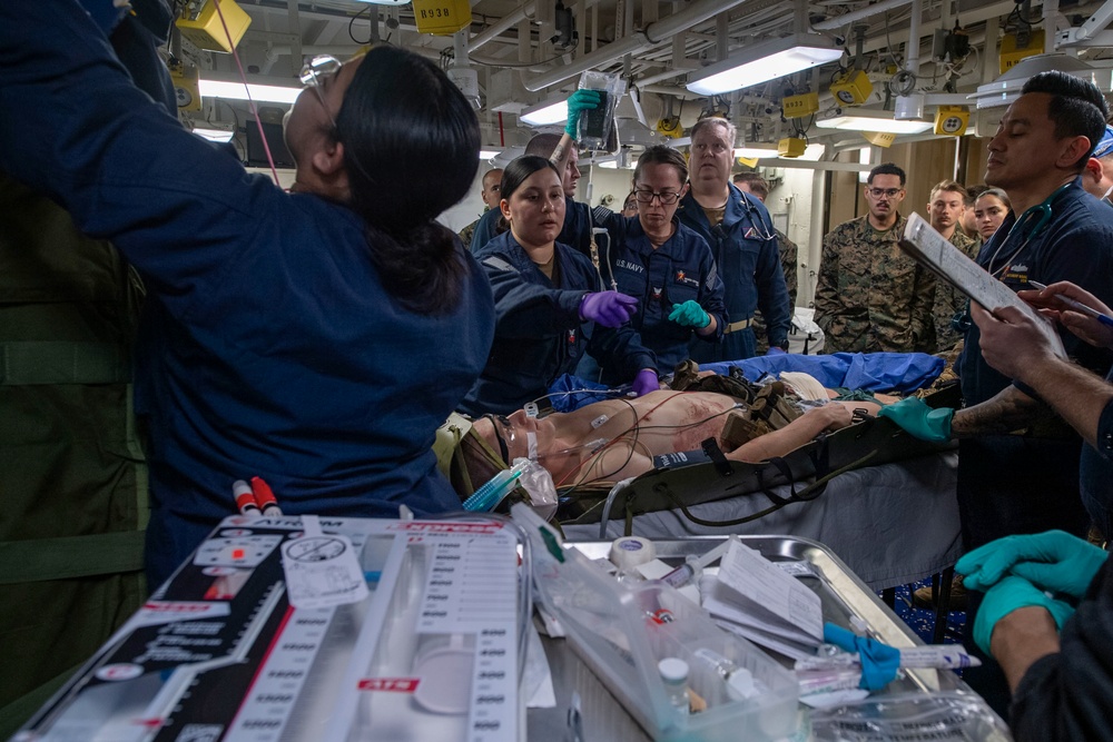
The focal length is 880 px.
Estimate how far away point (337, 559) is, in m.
0.82
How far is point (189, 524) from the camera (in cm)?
99.4
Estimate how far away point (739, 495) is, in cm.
170.8
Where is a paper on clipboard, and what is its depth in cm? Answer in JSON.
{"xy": [966, 274], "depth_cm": 127.5}
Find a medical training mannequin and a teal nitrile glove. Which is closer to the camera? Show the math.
Medical training mannequin: pixel (650, 433), depth ≈ 192.2 cm
Teal nitrile glove: pixel (1010, 603), depth ≈ 103.6 cm
Comparison: 103.6 < 192.2
Answer: teal nitrile glove
